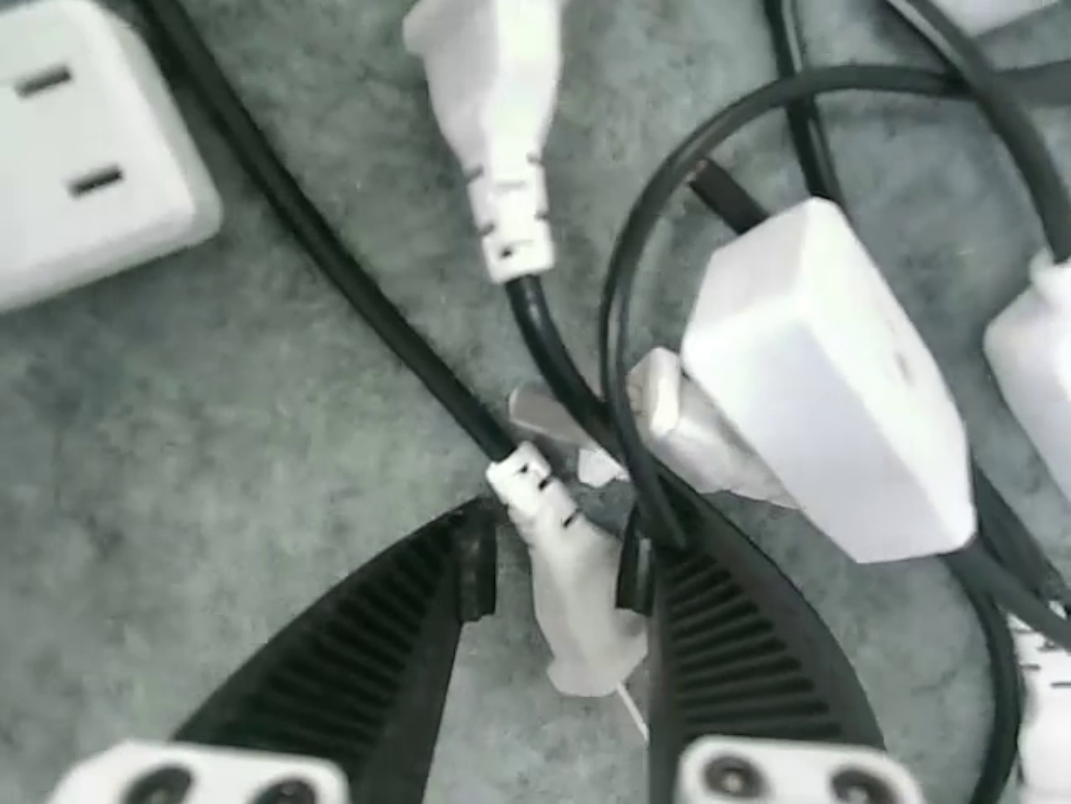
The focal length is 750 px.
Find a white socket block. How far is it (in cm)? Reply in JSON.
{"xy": [805, 350], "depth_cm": 9.6}
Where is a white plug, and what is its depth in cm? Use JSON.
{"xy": [596, 640], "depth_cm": 12.4}
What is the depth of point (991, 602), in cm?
14.3
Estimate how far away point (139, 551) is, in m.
0.12
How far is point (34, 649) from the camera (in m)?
0.12
